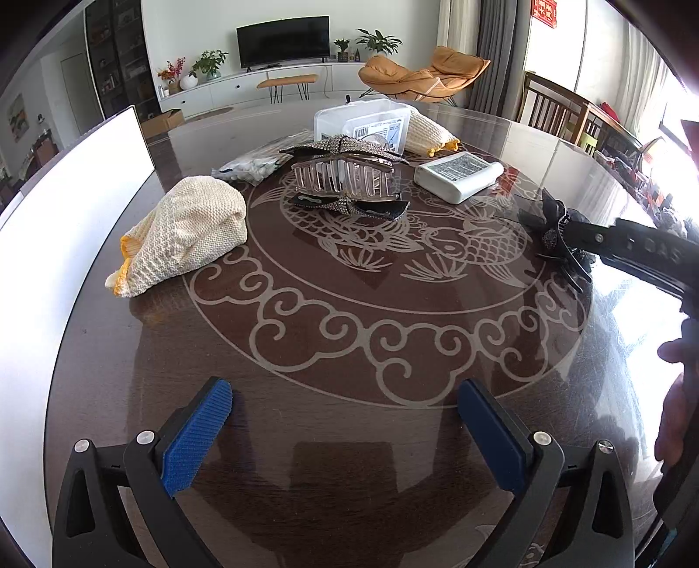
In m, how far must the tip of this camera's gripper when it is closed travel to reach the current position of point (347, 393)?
0.017

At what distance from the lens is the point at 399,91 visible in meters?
1.287

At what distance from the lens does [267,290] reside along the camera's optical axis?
14.5cm

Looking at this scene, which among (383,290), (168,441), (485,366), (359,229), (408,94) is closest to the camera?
(168,441)

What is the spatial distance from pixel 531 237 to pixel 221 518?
27.2 cm

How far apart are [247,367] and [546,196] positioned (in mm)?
253

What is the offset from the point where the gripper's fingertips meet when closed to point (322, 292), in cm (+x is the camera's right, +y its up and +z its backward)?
(-1.0, 4.0, -1.4)

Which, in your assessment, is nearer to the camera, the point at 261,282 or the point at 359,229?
the point at 261,282

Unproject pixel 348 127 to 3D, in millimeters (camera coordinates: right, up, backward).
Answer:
(5, 127, -165)

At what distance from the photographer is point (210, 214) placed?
0.134 m

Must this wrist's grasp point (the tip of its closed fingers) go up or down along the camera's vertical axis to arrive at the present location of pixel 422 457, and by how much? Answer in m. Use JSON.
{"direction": "down", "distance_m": 0.030}

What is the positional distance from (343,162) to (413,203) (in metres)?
0.071

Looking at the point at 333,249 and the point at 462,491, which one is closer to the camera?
the point at 462,491

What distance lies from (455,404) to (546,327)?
0.273 feet

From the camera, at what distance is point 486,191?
21.0cm

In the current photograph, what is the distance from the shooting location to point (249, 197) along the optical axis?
200 millimetres

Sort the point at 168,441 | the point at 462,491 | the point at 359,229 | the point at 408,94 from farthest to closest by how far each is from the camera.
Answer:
the point at 408,94, the point at 359,229, the point at 462,491, the point at 168,441

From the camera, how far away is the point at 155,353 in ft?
0.402

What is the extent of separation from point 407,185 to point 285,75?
263.4 centimetres

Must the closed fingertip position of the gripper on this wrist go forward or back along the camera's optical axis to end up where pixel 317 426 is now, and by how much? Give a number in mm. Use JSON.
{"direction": "back", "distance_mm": 25}

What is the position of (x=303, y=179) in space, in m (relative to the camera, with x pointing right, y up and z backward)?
(-0.026, 0.086, -0.171)

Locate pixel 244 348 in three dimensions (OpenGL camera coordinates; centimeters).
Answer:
(-4.8, -2.2, -12.6)

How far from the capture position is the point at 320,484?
91 mm

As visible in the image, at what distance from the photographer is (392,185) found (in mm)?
145

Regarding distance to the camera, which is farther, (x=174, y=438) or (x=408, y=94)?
(x=408, y=94)

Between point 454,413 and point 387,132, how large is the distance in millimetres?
215

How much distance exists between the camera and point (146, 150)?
233 millimetres
